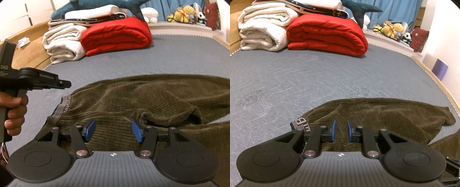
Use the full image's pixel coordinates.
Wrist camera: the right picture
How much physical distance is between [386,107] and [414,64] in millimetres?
994

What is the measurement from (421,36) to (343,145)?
158.2 cm

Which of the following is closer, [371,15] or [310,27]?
[310,27]

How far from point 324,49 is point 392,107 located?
58.1 centimetres

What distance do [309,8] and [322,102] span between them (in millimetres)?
698

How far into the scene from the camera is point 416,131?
0.273 m

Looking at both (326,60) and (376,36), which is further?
(376,36)

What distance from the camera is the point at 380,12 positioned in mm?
1301

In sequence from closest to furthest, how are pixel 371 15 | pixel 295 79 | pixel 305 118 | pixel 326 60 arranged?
pixel 305 118 < pixel 295 79 < pixel 326 60 < pixel 371 15

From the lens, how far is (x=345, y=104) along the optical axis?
0.326 m

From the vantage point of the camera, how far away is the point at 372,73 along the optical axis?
1.936 feet

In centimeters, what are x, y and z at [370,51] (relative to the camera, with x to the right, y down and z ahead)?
(26.1, -41.5, 90.9)

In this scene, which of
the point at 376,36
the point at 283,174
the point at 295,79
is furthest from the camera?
the point at 376,36

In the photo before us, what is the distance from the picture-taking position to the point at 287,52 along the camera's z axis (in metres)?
0.636

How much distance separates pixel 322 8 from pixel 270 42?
441 millimetres

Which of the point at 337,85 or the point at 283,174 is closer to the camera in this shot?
the point at 283,174

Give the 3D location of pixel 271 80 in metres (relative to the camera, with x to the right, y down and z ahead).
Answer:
(-0.316, -0.071, 0.399)

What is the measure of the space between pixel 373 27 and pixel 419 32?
731mm

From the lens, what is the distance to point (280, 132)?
0.256 m

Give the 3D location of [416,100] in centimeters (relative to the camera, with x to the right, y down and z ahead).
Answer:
(40.4, 2.2, 48.6)

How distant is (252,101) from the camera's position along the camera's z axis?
29.9 cm

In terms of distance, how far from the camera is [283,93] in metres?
0.363

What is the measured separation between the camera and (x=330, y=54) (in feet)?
2.276
